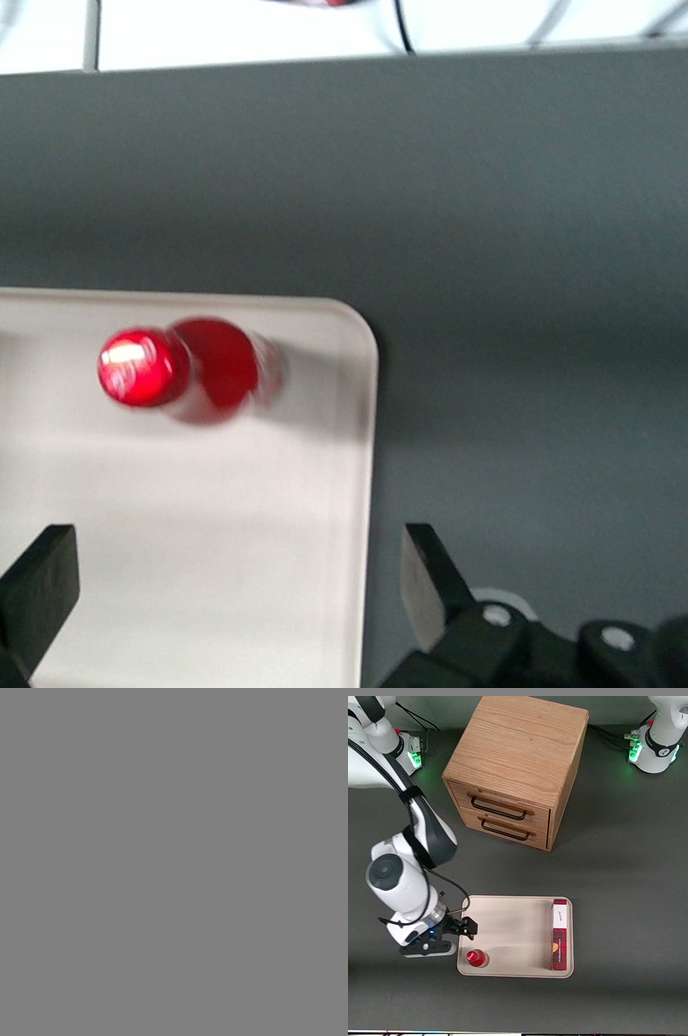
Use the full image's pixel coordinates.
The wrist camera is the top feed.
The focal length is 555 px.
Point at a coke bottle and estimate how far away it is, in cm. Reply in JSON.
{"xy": [188, 367], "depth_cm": 19.8}
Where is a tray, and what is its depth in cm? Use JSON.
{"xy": [162, 573], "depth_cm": 36.0}
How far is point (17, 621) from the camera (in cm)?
11.0
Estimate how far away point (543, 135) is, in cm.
34.7
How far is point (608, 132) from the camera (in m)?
0.341
